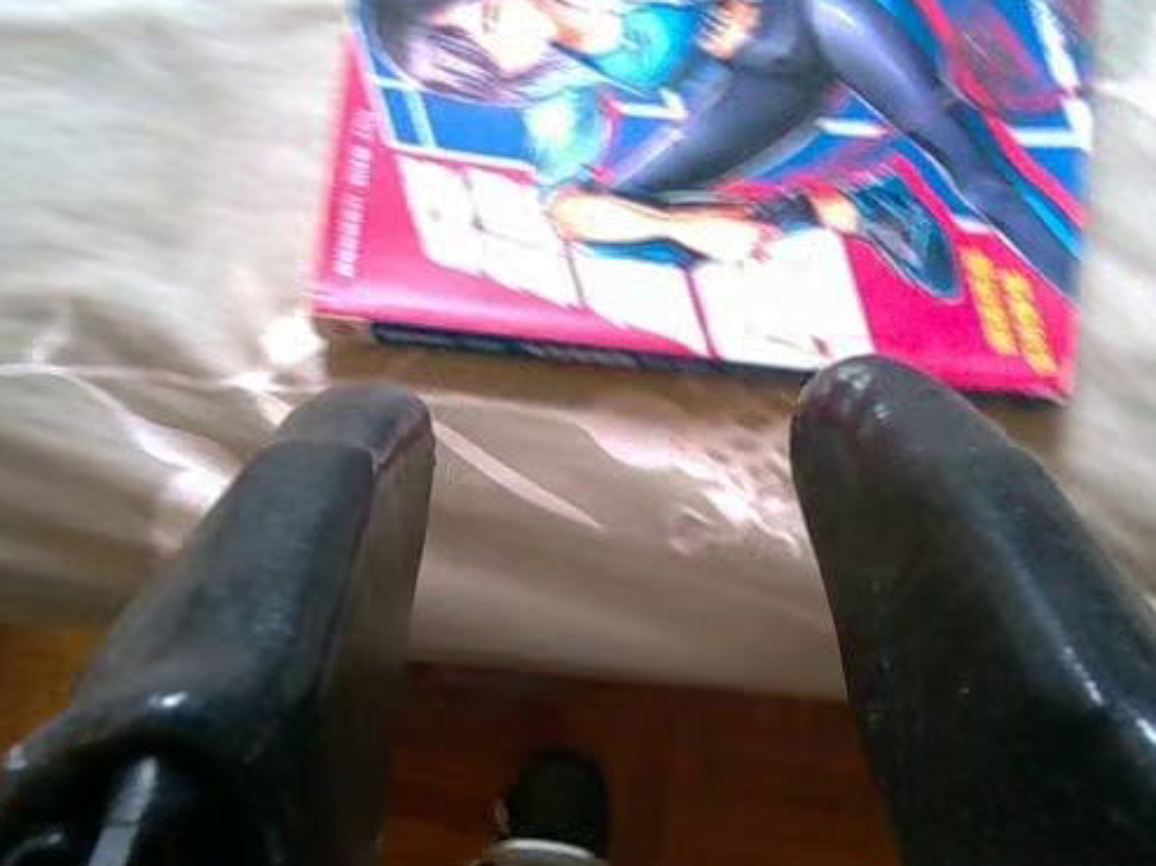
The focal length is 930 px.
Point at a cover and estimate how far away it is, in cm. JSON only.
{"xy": [759, 165], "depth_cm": 26.0}
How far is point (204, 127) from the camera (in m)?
0.268
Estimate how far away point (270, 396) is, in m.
0.264
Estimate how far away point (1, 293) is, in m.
0.266
